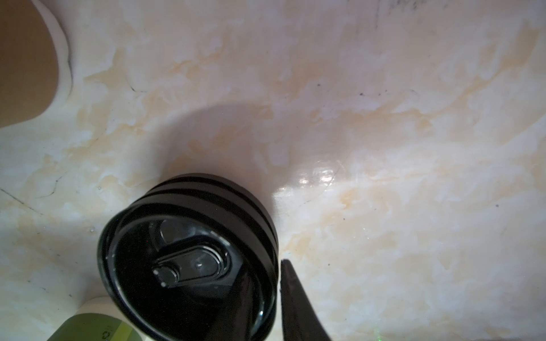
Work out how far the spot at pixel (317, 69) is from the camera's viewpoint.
~106 millimeters
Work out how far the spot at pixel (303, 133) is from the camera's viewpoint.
~117 millimeters
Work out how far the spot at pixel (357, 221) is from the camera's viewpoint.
~140 millimeters
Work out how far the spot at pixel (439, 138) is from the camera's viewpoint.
~120 millimeters
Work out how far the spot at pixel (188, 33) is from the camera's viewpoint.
~99 millimeters
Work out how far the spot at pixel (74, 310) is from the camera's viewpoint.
~171 millimeters
